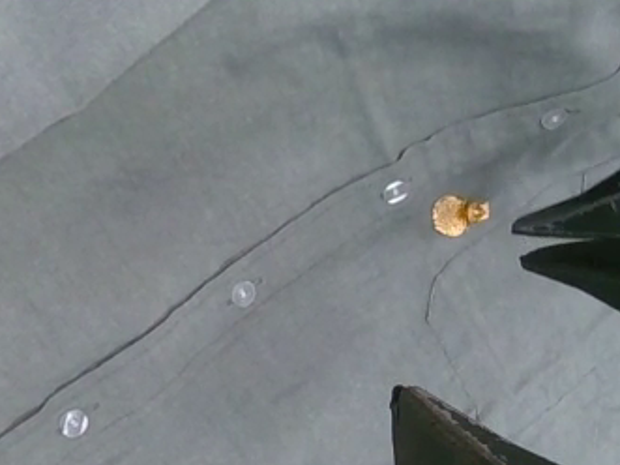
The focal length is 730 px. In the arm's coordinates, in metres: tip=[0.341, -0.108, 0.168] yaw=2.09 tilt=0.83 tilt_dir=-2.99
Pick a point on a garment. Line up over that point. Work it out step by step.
Garment: at (60, 141)
Going straight down, the gripper lands at: (46, 311)
Gap right in the image ≈ 0.005 m
Gap up in the image ≈ 0.066 m
Image right, in the arm's axes = (cos(yaw), sin(yaw)) = (cos(2.09), sin(2.09)) = (-0.496, 0.868)
Image up, in the arm's axes = (-sin(yaw), cos(yaw)) = (-0.868, -0.496)
Move = gap right · image right + gap up · image up = 0.005 · (-0.496, 0.868) + 0.066 · (-0.868, -0.496) = (-0.060, -0.028) m
Target = tip + move = (0.341, -0.108) + (-0.060, -0.028) = (0.281, -0.136) m
Length of the move = √((-0.060)² + (-0.028)²) = 0.066 m
Lined up before moving (within 0.02 m)? 0.066 ≥ 0.02, so no
